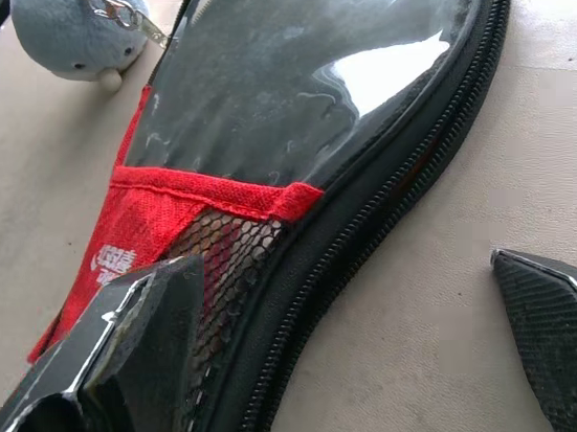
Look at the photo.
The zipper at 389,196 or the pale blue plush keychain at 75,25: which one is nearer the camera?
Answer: the zipper
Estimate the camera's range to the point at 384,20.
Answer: 124 millimetres
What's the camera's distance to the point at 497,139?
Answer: 111 millimetres
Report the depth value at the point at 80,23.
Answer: 225 millimetres
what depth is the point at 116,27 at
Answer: 234 millimetres
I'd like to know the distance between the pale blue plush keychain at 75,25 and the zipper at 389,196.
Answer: 210 millimetres
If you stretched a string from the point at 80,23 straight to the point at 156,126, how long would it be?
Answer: 110 millimetres
